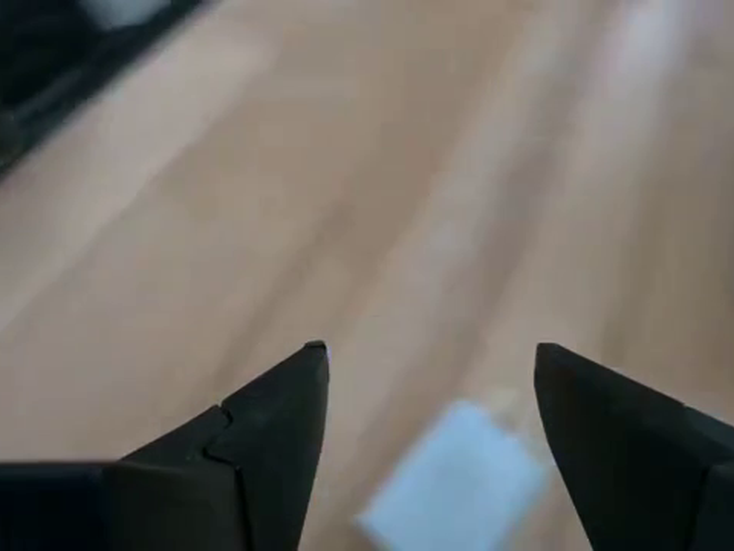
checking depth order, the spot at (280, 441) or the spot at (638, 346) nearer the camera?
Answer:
The spot at (280, 441)
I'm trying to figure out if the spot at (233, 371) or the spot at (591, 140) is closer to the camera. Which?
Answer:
The spot at (233, 371)
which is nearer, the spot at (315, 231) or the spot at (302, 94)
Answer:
The spot at (315, 231)
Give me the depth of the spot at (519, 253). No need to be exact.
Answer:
Approx. 19 cm
